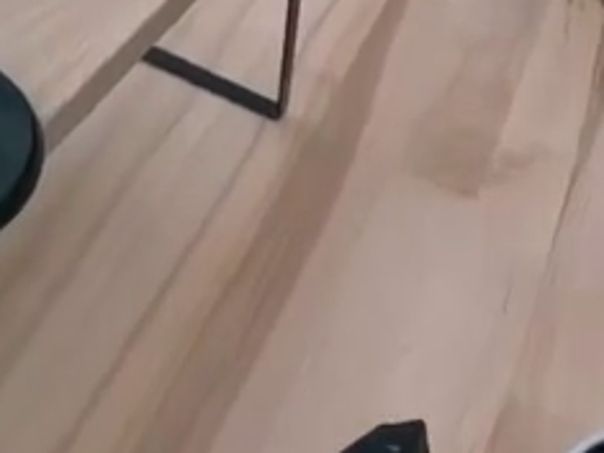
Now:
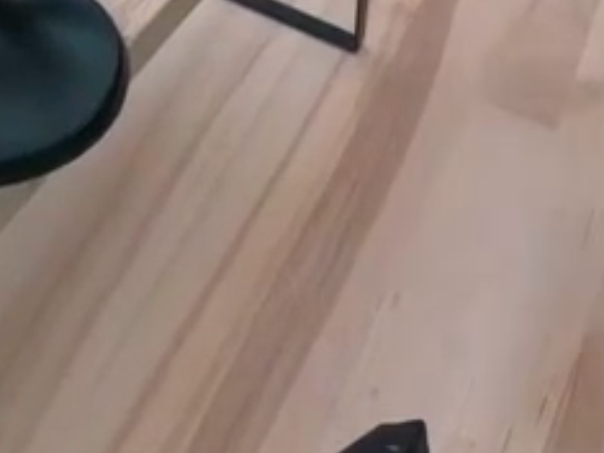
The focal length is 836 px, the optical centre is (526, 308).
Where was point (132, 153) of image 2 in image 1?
[43, 216]
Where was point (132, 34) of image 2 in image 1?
[52, 110]
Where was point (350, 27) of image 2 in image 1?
[273, 93]
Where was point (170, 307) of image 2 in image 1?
[78, 376]
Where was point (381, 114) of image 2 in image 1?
[303, 181]
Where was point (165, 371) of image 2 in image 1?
[71, 443]
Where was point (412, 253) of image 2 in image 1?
[331, 321]
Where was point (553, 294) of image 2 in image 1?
[472, 363]
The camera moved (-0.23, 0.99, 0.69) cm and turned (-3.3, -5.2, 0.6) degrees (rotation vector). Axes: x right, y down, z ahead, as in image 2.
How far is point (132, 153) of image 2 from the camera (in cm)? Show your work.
In image 1: (43, 216)
Lens distortion: small
With the camera's turn undone = (43, 216) rotated by (3.3, 5.2, -0.6) degrees = (135, 177)
Parallax in y = 177 - 153 = 24 px
Pixels from centre = 177 - 308 = -131 px
Depth = (focal length * move down - pixels from centre * move ahead) / parallax = (836 * 0.99 - (-131) * 0.69) / 24 = (827.64 - (-90.39)) / 24 = 918.03 / 24 = 38.3 cm
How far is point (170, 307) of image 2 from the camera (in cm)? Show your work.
In image 1: (78, 376)
Lens distortion: small
With the camera's turn undone = (78, 376) rotated by (3.3, 5.2, -0.6) degrees = (173, 330)
Parallax in y = 330 - 307 = 23 px
Pixels from centre = 330 - 308 = 22 px
Depth = (focal length * move down - pixels from centre * move ahead) / parallax = (836 * 0.99 - 22 * 0.69) / 23 = (827.64 - 15.18) / 23 = 812.46 / 23 = 35.3 cm
